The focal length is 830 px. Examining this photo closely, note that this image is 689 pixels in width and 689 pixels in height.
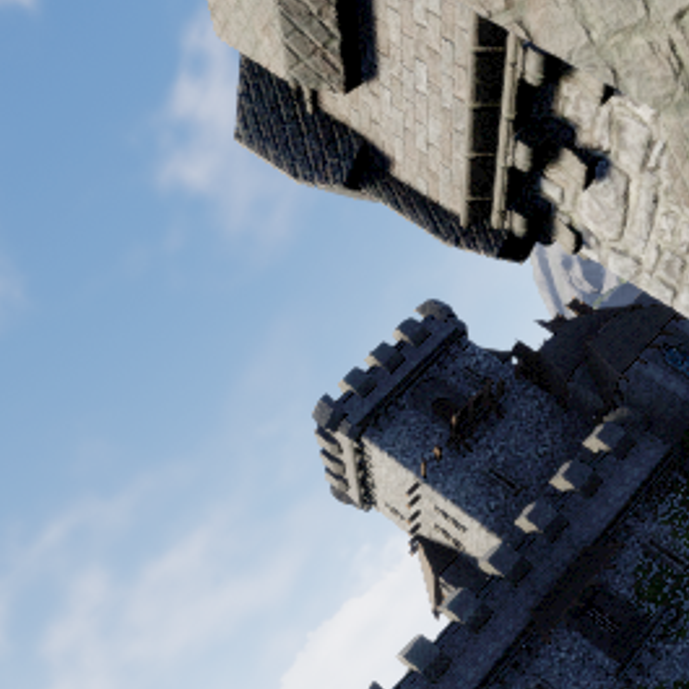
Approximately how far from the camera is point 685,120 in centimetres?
202

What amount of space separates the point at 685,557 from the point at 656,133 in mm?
35393

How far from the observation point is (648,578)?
123 ft

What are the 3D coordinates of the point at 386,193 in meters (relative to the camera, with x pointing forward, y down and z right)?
(10.52, -1.74, 0.58)

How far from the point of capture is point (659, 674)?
3465 cm

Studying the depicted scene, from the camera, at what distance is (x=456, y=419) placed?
47.2 metres

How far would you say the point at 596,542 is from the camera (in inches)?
1514

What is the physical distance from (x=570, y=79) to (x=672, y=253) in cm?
196

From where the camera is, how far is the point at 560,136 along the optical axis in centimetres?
856

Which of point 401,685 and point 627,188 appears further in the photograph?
point 401,685

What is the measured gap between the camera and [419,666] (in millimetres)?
35193

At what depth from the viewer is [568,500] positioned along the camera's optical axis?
3993 centimetres

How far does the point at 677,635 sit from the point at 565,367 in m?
17.8

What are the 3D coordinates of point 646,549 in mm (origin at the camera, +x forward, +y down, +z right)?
(38341, 10109, 14901)

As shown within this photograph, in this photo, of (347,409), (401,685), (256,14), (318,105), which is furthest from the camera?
(347,409)

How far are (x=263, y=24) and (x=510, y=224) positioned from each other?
10.9ft

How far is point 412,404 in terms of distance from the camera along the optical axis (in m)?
51.2

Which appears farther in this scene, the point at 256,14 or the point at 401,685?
the point at 401,685

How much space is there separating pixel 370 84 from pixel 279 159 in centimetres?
182

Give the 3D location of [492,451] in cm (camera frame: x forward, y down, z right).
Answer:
(4875, 653, 904)

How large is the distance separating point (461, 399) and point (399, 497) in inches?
299

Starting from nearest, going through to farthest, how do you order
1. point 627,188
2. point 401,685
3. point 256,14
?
1. point 627,188
2. point 256,14
3. point 401,685

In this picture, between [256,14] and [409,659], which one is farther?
[409,659]
